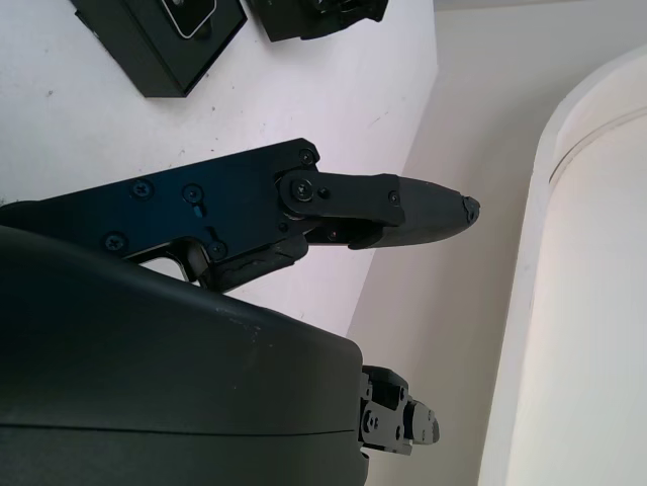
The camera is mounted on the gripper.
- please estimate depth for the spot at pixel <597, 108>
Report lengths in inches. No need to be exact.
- Maybe 35 in.
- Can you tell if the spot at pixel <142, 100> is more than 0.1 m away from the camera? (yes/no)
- yes
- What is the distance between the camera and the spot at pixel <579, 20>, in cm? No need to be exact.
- Its depth is about 105 cm.
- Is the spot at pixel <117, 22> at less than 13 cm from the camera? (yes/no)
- no
